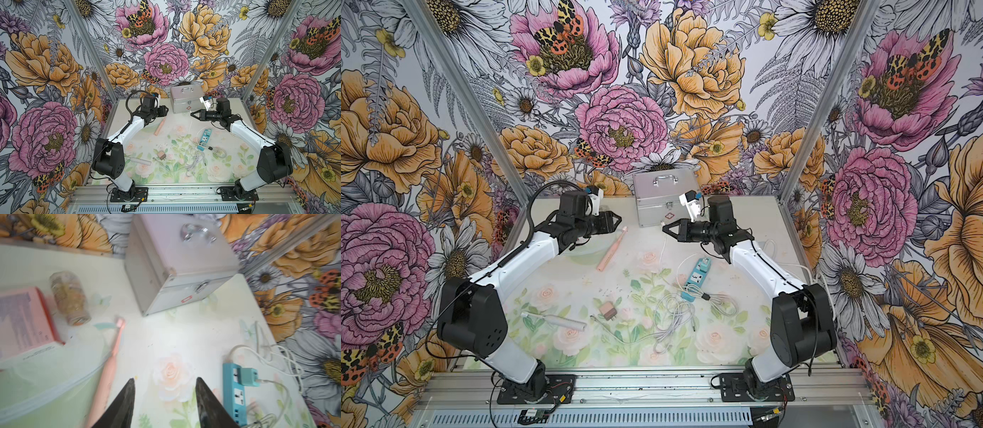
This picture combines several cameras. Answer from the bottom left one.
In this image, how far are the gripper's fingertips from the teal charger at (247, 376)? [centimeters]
Close to 33.5 cm.
